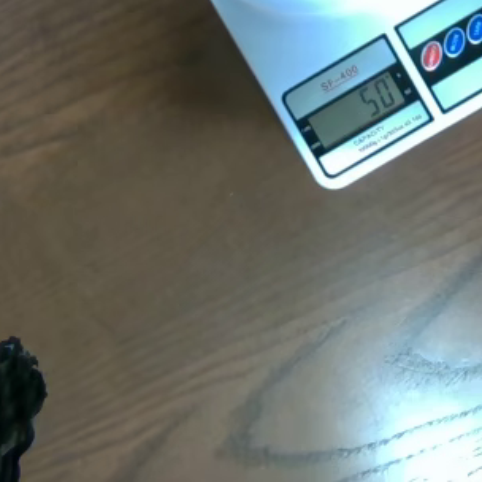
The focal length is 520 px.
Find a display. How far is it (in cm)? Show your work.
Position in the image: (373, 100)
Edge pixels: (316, 134), (396, 87)
Apparent span = √((396 − 316)² + (134 − 87)²) = 93 px
Actual span ≈ 5.1 cm
Distance from the camera = focal length × actual span / apparent span = 520 × 5.1 / 93 = 28.5 cm
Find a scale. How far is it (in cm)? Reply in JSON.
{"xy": [381, 15], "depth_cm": 28.2}
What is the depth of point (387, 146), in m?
0.28
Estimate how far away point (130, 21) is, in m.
0.32
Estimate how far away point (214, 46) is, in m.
0.31
